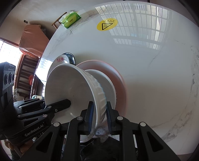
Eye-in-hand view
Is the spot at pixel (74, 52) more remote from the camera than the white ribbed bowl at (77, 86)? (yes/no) yes
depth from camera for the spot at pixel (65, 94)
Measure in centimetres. 14.8 cm
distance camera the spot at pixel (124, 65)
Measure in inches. 7.6 in
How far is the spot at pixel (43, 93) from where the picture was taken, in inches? 64.3 in
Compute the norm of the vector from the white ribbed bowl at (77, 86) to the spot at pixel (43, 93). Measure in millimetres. 2094 mm
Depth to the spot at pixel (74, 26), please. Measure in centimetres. 36.6 cm
